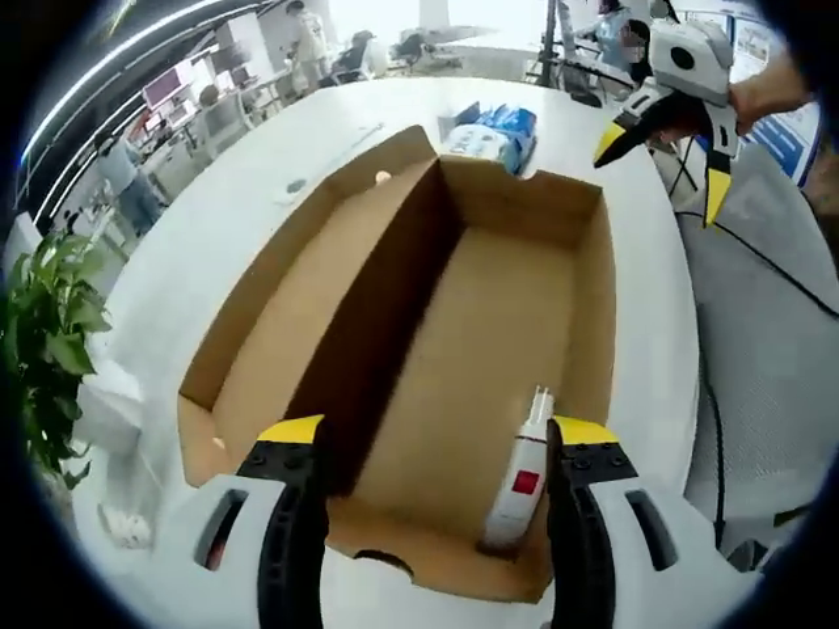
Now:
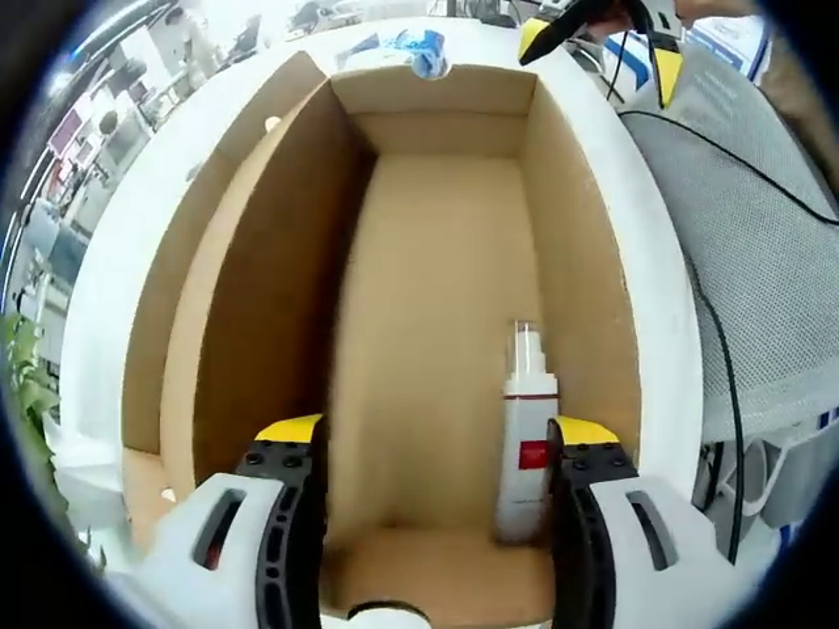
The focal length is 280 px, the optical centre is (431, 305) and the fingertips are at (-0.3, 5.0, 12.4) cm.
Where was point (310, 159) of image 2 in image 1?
[414, 225]
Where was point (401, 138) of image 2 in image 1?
[487, 215]
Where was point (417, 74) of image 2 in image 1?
[509, 171]
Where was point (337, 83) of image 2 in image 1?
[444, 162]
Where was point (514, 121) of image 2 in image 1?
[578, 220]
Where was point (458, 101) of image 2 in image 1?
[536, 197]
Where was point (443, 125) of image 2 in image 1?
[522, 214]
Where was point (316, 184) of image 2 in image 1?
[415, 245]
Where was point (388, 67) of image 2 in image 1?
[487, 160]
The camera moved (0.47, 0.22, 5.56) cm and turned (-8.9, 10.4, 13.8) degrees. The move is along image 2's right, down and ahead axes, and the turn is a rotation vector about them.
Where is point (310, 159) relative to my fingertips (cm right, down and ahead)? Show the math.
In image 1: (414, 225)
Lens distortion: too large to triangulate
Estimated depth ≈ 14.4 cm
Right of the camera ≈ -7.5 cm
Down from the camera ≈ -9.0 cm
From the fingertips = (right, down, depth) − fingertips = (-7.5, -9.0, 14.4) − (-0.3, 5.0, 12.4) = (-7.2, -14.0, 2.0) cm
Between the fingers? no
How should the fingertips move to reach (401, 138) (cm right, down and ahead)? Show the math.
In image 1: (487, 215)
Lens distortion: too large to triangulate
Estimated depth ≈ 19.4 cm
Right of the camera ≈ -2.3 cm
Down from the camera ≈ -13.4 cm
From the fingertips = (right, down, depth) − fingertips = (-2.3, -13.4, 19.4) − (-0.3, 5.0, 12.4) = (-2.0, -18.4, 7.0) cm
Between the fingers? no
